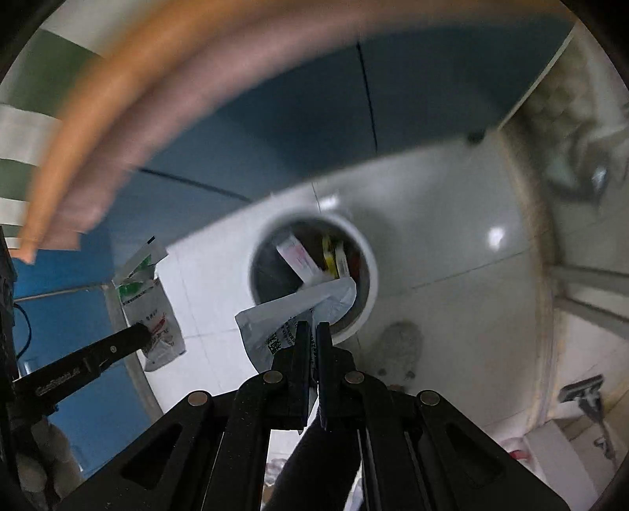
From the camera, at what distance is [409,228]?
59.3 cm

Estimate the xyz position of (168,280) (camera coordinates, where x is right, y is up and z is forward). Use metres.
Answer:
(-0.574, -0.052, 0.844)

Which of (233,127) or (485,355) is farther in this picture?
(485,355)

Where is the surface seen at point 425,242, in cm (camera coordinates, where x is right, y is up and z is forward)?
(29.5, 6.6, 58.3)

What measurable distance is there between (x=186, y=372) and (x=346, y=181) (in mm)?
961

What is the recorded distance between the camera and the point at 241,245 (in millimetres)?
733

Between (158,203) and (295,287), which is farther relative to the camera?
(295,287)

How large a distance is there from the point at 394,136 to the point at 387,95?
170 millimetres

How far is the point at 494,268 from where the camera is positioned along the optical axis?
52.9cm

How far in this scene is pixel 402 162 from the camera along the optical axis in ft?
1.896

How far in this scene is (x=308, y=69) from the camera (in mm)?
201

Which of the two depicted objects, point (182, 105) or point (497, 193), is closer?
point (182, 105)

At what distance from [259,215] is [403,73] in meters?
0.565

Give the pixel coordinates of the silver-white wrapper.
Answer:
(299,311)

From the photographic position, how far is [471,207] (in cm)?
53.6

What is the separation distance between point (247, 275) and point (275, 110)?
29.9cm

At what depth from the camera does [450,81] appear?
241 mm

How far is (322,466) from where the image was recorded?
349 millimetres
